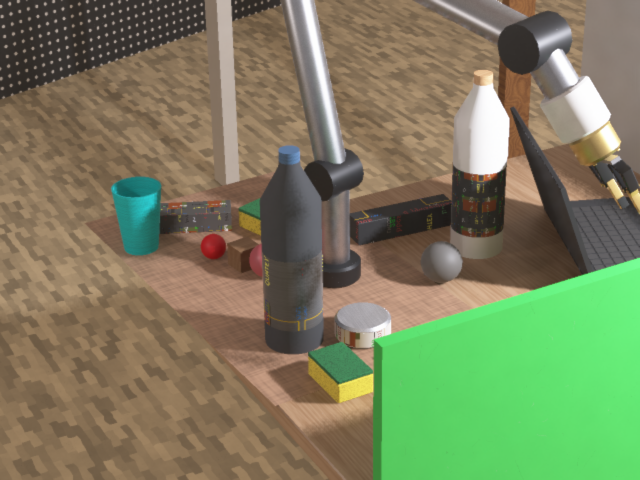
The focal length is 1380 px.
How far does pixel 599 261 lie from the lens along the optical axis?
2248 mm

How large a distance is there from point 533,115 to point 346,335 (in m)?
2.986

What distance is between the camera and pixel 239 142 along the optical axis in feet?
15.464

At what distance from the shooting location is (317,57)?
81.99 inches

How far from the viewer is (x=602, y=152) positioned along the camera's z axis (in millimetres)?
1736

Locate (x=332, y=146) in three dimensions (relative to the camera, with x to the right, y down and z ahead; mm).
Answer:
(19, -144, 2122)

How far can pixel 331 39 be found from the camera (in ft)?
18.437

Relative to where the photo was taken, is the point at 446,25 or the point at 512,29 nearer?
the point at 512,29

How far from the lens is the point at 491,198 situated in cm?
224.1

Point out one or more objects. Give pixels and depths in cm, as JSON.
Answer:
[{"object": "cup", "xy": [138, 213], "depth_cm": 227.2}, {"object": "sponge", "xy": [340, 372], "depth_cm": 192.5}]

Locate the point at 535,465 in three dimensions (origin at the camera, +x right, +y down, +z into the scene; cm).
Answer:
(27.7, 29.0, 177.3)

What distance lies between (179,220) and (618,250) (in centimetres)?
74.3

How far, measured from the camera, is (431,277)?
219.8 cm

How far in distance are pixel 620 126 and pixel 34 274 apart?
193.5cm

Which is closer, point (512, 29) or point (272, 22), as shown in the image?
point (512, 29)

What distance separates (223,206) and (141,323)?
1.338 m

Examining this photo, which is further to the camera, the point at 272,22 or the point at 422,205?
the point at 272,22

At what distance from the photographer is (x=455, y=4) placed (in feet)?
5.882
